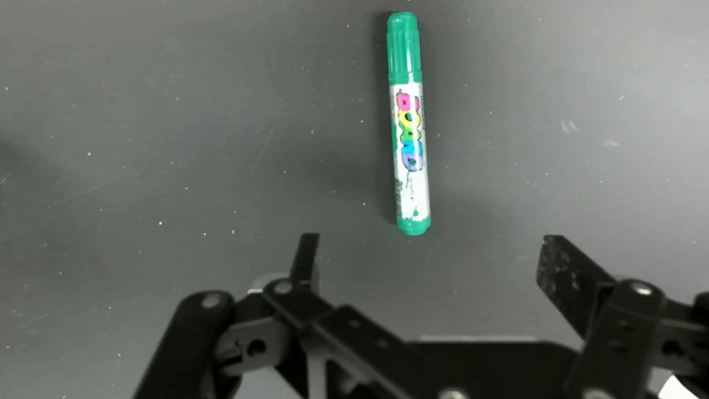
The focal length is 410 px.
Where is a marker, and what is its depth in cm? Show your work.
Location: (409, 132)
Endpoints: (392, 125), (424, 123)
Size in the image = √((424 - 392)² + (125 - 123)²) = 32 px
Actual size ≈ 1.7 cm
Distance = focal length × actual size / size in the image = 410 × 1.7 / 32 = 21.8 cm
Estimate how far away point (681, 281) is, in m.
0.271
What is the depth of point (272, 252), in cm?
26.4
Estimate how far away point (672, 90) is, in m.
0.225
